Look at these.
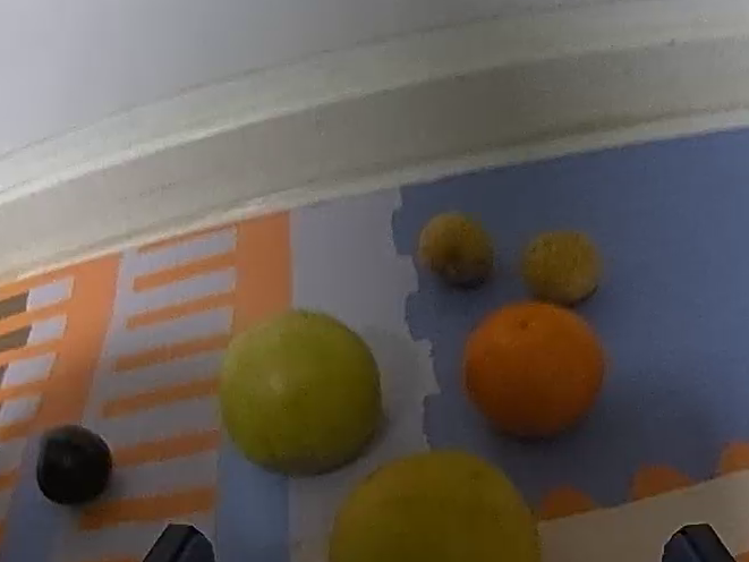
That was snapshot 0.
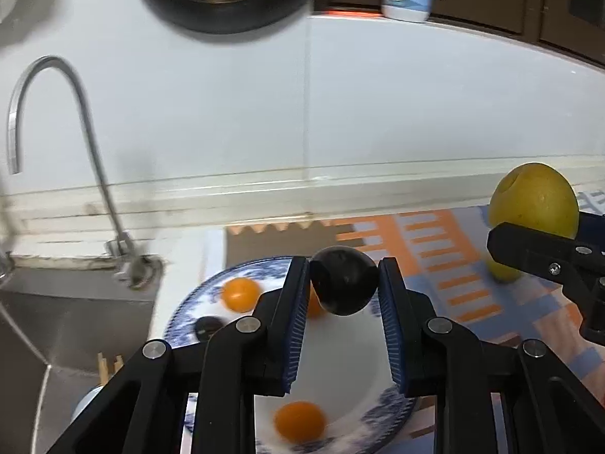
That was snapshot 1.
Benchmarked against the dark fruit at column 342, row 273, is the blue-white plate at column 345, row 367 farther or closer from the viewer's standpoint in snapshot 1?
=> farther
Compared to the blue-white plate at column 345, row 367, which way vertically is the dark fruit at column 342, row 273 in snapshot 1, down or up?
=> up
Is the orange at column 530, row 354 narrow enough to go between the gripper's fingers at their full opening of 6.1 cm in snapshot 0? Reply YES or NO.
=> YES
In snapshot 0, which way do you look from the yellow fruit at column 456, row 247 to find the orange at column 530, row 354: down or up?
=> down
